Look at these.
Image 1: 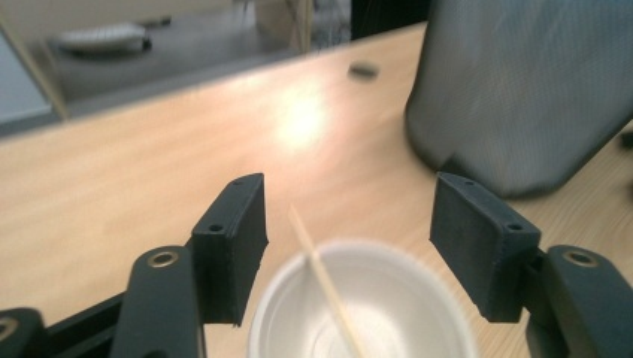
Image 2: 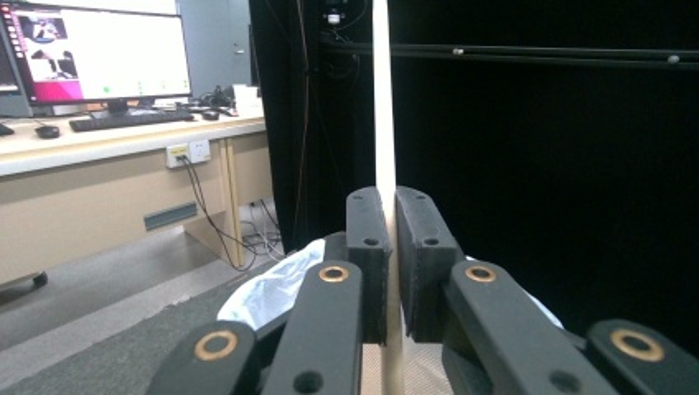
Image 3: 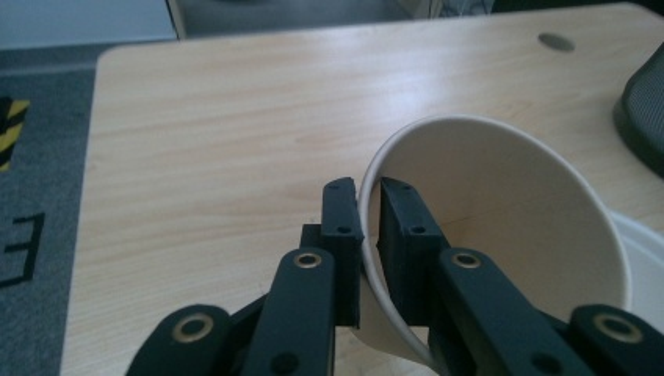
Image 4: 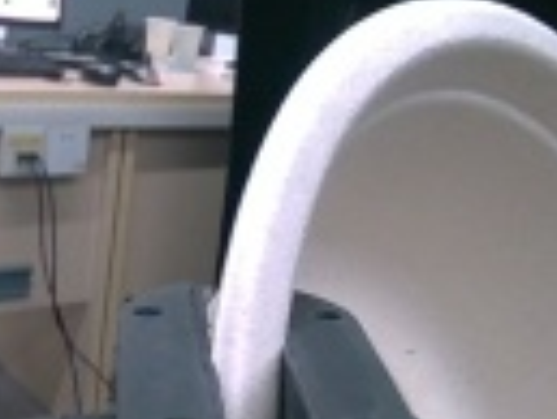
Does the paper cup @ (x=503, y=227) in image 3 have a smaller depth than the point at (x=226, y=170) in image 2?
Yes
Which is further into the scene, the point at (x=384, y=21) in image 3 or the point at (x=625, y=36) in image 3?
point at (x=384, y=21) in image 3
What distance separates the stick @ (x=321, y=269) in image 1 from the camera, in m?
0.235
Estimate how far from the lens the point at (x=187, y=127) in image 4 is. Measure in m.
1.798
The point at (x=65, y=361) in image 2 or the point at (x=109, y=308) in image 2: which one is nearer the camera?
point at (x=65, y=361) in image 2
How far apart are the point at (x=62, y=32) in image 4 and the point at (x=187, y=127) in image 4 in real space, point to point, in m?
0.432
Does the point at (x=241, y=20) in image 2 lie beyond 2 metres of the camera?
Yes
